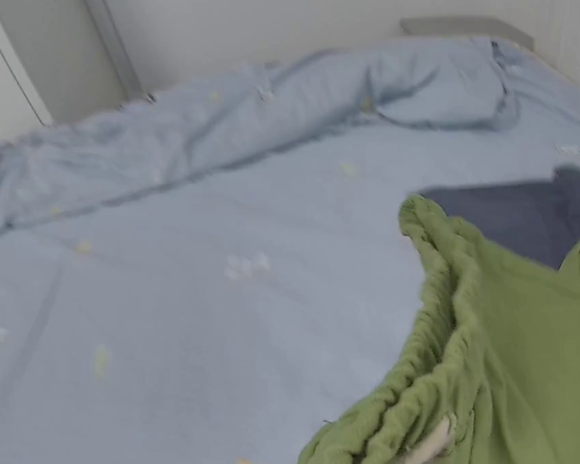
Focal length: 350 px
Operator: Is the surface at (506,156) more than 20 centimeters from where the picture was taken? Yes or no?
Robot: Yes
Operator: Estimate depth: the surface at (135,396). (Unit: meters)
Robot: 0.309 meters
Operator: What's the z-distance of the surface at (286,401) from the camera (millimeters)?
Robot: 278 millimeters
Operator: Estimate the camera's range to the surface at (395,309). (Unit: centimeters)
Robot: 32.7 centimeters
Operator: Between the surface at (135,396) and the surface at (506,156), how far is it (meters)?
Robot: 0.586 meters
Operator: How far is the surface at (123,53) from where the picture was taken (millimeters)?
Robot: 1417 millimeters
